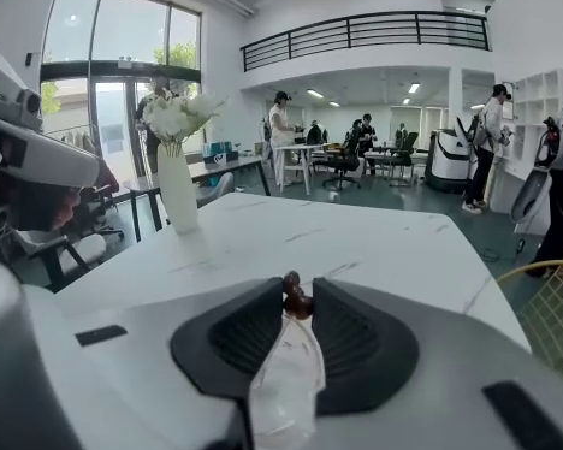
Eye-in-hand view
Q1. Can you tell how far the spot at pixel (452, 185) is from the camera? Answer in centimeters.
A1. around 213.5 centimeters

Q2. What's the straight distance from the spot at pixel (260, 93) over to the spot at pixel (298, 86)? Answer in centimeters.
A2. around 141.1 centimeters

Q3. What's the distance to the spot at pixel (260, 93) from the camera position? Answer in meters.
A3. around 4.763 meters

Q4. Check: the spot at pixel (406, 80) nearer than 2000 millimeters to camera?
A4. nope

